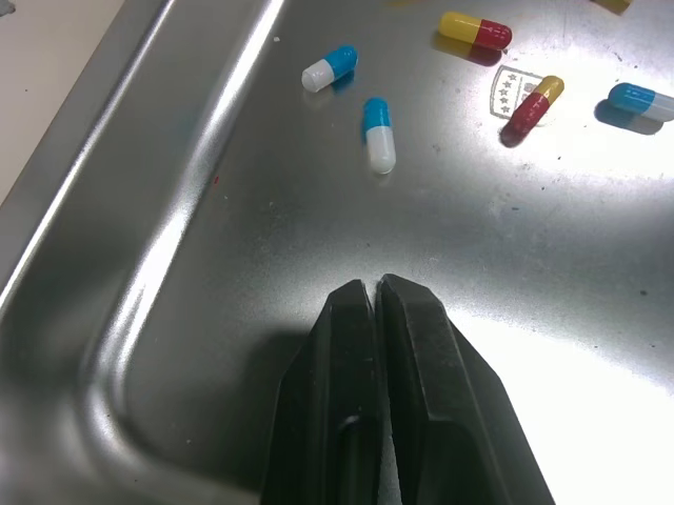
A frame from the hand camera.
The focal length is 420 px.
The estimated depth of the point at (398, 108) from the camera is 121 millimeters.
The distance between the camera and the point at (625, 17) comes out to 136 millimeters.
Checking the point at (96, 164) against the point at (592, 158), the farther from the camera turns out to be the point at (592, 158).
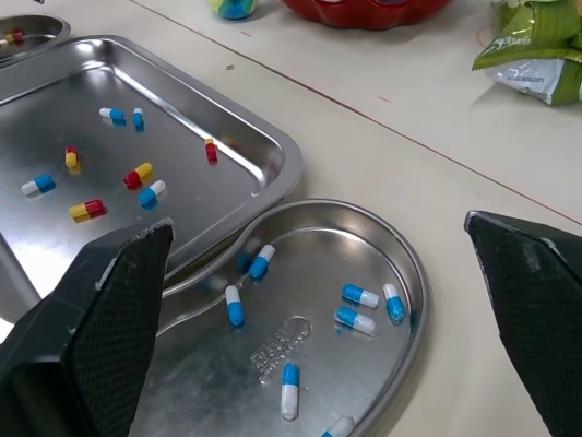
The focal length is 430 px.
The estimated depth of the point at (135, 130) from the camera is 345 millimeters.
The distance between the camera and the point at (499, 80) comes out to 342 millimeters.
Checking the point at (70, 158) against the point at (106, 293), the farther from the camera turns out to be the point at (70, 158).
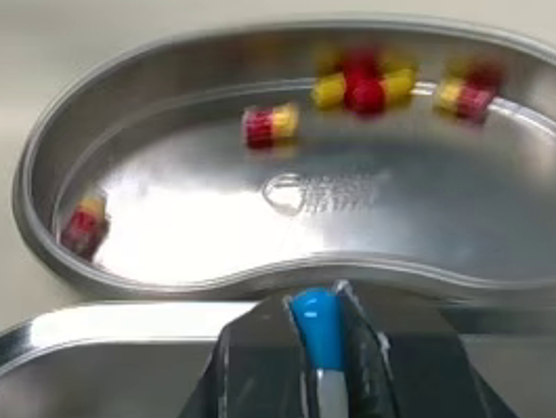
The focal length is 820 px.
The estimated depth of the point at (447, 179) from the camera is 253 millimeters.
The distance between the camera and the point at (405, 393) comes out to 71 millimeters.
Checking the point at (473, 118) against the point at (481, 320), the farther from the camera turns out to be the point at (473, 118).
